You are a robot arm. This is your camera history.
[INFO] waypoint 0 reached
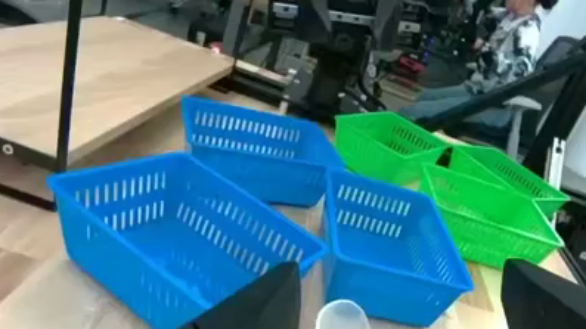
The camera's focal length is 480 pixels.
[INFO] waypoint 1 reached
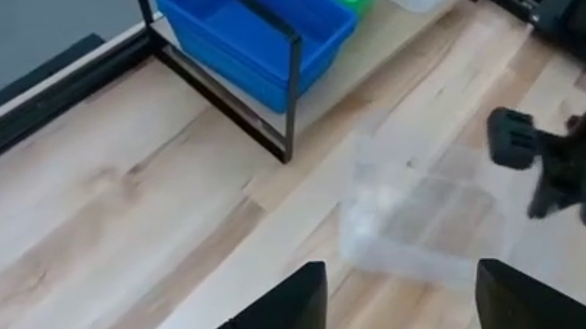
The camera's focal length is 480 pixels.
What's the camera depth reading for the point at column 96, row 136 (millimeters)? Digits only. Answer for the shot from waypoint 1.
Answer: 510
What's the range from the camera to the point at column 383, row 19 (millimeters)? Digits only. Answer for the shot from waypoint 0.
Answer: 541
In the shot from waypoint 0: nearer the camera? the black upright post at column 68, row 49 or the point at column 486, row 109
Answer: black upright post at column 68, row 49
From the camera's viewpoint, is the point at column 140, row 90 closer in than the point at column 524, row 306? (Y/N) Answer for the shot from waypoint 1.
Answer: N
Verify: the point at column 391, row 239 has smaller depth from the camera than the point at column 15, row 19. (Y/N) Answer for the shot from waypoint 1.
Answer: Y
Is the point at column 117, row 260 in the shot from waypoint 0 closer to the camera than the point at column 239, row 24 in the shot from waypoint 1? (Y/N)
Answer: Y
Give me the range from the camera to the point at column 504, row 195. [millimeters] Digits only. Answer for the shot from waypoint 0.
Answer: 563
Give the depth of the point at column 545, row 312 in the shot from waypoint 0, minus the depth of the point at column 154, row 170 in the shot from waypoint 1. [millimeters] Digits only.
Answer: -417
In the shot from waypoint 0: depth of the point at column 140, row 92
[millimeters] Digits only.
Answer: 530
